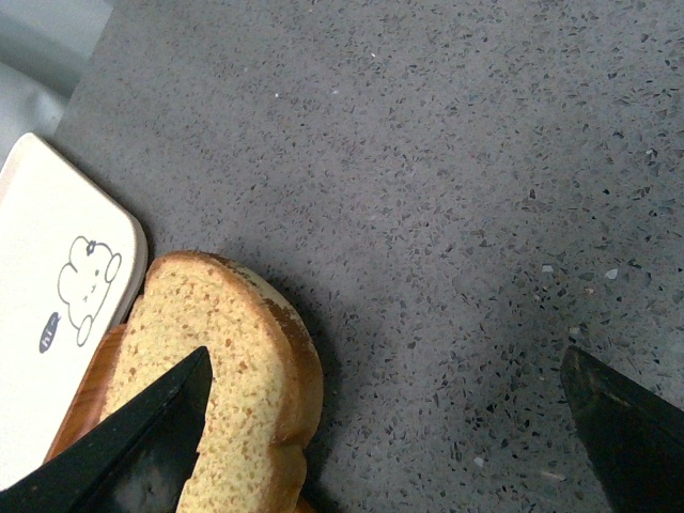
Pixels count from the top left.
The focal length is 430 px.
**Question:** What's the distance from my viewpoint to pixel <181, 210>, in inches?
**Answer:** 9.8

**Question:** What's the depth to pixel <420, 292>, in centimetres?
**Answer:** 15.8

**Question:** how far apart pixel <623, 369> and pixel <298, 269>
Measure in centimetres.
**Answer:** 12.6

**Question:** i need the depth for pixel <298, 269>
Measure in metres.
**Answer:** 0.191

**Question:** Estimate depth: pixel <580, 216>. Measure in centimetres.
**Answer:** 13.4

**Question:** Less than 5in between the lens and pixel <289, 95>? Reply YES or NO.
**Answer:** NO.

